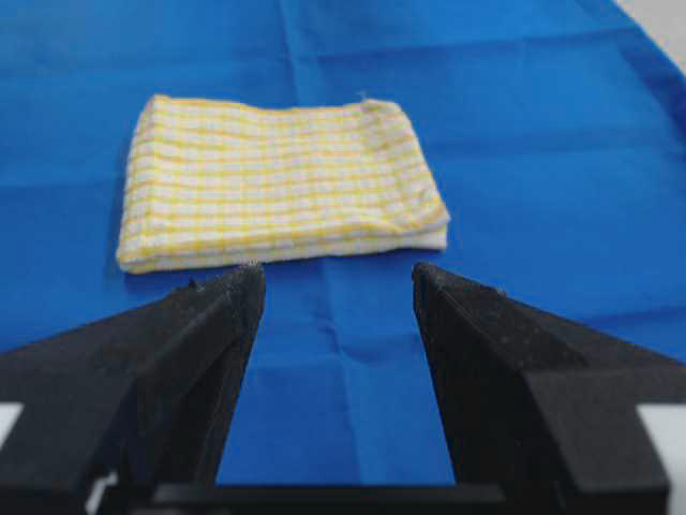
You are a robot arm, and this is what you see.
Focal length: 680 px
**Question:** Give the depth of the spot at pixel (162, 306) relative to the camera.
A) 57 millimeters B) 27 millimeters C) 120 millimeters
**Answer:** C) 120 millimeters

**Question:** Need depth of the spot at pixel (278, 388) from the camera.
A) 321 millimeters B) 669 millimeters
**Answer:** A) 321 millimeters

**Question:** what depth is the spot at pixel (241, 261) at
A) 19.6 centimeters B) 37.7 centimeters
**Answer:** B) 37.7 centimeters

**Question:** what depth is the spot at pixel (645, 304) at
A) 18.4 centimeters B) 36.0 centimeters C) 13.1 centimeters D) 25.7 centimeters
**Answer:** B) 36.0 centimeters

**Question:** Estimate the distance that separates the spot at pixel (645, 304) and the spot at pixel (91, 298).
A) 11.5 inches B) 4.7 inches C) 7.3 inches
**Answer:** A) 11.5 inches

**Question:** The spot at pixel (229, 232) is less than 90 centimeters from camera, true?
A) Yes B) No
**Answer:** A) Yes

